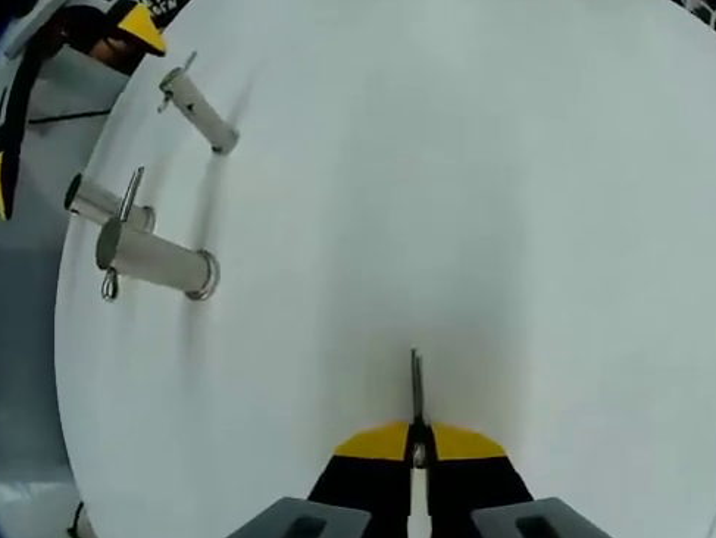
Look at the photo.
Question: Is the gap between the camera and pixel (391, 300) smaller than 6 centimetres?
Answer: no

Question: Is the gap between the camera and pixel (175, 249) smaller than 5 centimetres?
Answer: no

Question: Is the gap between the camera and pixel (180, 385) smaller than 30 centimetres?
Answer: yes

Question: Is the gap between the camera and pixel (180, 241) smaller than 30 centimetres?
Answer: yes

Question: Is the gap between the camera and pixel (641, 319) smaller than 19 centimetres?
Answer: yes

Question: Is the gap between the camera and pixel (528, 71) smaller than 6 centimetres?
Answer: no

